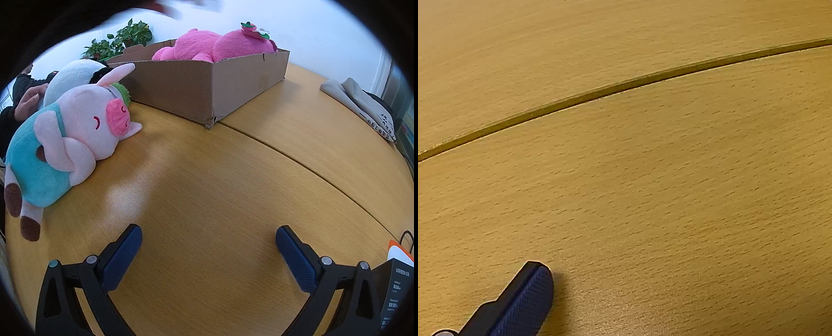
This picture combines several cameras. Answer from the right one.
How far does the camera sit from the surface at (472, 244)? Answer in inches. Close to 5.7 in.
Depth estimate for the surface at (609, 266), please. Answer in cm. Around 12.8 cm.
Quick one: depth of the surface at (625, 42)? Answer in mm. It's about 203 mm away.
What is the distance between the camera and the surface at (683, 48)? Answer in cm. 19.1 cm, roughly.
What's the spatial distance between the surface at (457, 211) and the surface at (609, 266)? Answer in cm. 8.2 cm
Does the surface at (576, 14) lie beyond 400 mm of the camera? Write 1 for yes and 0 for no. 0
